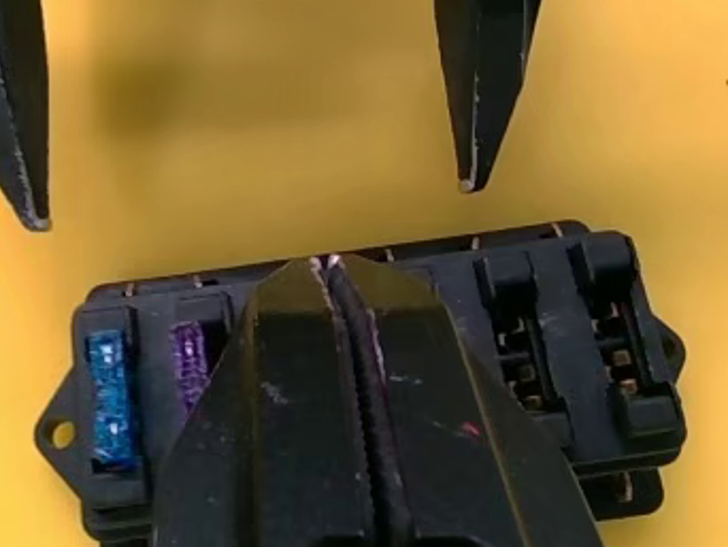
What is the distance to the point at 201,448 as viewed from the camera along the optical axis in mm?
67

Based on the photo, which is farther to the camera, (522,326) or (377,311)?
(522,326)

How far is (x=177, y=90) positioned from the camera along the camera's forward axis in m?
0.166

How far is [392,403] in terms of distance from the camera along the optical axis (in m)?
0.070

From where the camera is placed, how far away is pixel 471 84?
0.135 m

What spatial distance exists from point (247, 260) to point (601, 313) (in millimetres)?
63

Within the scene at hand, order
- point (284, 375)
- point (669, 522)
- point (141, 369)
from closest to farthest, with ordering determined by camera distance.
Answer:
1. point (284, 375)
2. point (141, 369)
3. point (669, 522)

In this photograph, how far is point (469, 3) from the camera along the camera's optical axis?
5.16 inches

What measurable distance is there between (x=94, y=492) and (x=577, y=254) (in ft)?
0.265

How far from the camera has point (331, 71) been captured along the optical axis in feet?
0.559

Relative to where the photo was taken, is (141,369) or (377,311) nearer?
(377,311)

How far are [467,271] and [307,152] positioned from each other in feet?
0.156

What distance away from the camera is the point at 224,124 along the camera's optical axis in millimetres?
165

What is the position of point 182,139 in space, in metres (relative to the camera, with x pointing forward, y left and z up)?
(0.163, 0.036, 0.027)

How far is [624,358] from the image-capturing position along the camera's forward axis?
0.443 ft

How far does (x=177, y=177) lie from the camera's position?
0.525 feet

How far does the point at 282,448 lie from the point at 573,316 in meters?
0.079

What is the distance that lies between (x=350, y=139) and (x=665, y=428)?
78 millimetres

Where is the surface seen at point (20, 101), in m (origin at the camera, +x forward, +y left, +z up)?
(0.127, 0.055, 0.028)

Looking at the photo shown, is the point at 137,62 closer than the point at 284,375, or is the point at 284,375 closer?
the point at 284,375

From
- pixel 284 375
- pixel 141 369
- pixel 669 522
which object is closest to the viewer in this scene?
pixel 284 375

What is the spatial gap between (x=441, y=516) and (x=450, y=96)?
95 millimetres

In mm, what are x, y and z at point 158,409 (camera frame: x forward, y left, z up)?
(124, 31, -20)
